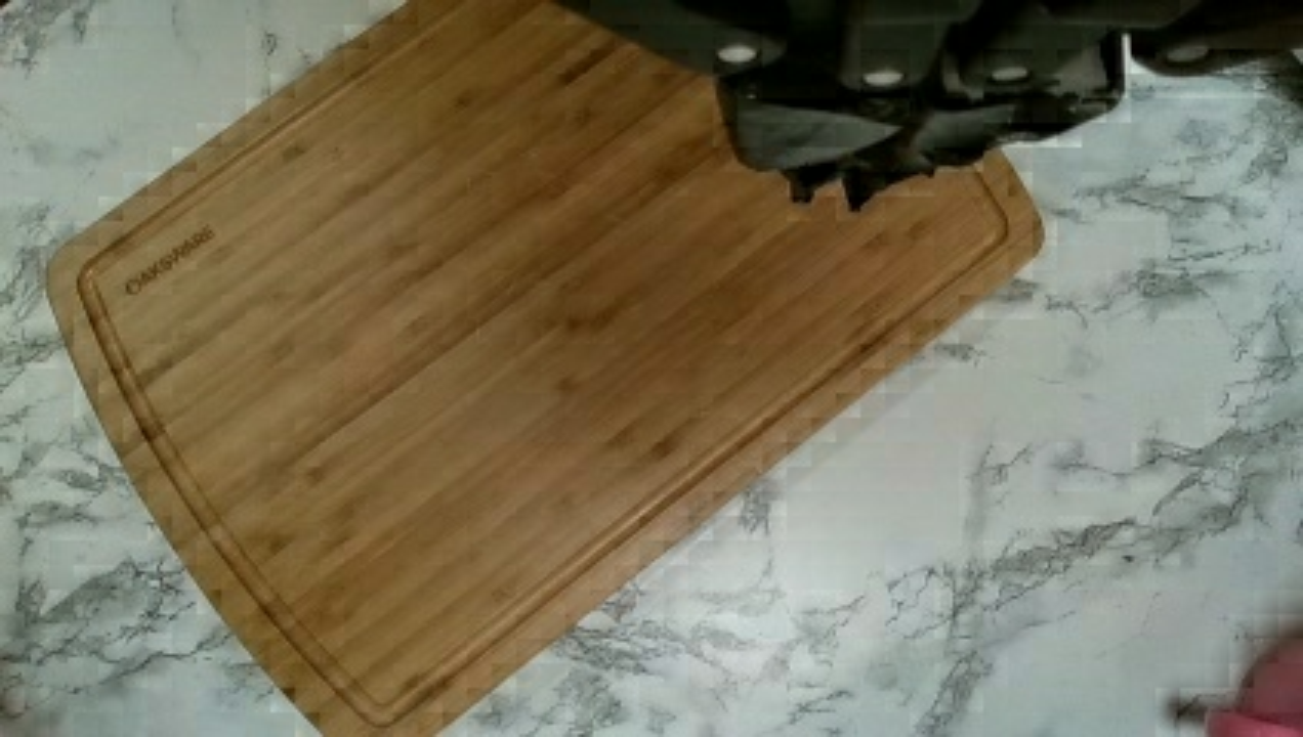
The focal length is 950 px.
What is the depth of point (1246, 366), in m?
0.447
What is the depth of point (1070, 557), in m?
0.435
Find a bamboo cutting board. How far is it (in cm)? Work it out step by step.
Pixel: (508, 354)
Edges: (344, 50), (712, 511)
Size in pixels = sqrt((712 - 344)^2 + (511 - 50)^2) = 590 px
Actual size ≈ 29.3 cm
Depth = focal length * actual size / size in pixels = 950 * 29.3 / 590 = 47.2 cm
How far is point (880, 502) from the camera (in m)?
0.440
